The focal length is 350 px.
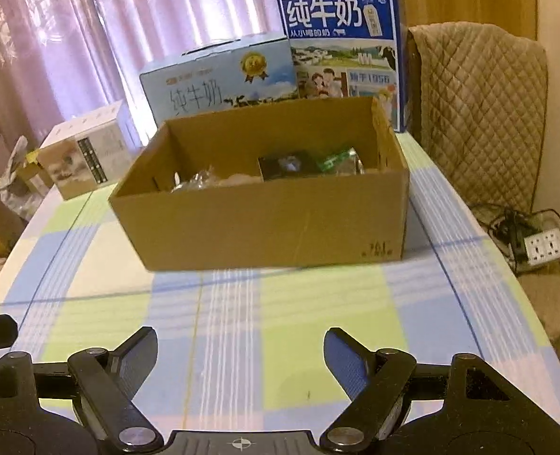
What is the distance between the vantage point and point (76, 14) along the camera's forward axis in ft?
3.818

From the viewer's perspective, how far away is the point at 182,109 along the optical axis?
61.1 cm

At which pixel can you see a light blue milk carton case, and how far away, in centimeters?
(218, 82), 59.3 centimeters

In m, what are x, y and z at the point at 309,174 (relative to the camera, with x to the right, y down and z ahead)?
(0.038, -0.068, 0.448)

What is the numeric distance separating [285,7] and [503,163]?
650 mm

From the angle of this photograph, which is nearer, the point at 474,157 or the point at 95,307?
the point at 95,307

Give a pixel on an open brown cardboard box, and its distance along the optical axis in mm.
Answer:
(270, 224), 385 mm

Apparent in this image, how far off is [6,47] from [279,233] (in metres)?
1.752

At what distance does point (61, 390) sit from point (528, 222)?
1083mm

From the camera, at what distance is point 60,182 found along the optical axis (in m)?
0.627

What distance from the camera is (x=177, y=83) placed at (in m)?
0.577

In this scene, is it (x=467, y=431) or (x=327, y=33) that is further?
(x=327, y=33)

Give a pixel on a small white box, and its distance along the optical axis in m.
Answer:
(80, 158), 0.613 m

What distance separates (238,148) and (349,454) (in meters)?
0.542

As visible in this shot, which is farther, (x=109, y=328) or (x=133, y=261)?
(x=133, y=261)

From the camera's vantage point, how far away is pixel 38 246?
21.78 inches

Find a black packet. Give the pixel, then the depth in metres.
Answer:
(285, 165), 0.490 metres

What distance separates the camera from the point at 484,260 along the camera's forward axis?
391 millimetres

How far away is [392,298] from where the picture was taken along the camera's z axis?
1.232 ft

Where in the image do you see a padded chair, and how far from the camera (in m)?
(479, 110), 0.711 m

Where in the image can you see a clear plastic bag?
[202, 182]

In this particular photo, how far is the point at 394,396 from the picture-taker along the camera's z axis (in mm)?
70

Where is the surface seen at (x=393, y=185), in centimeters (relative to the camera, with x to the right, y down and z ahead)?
(11.3, -4.2, 34.0)
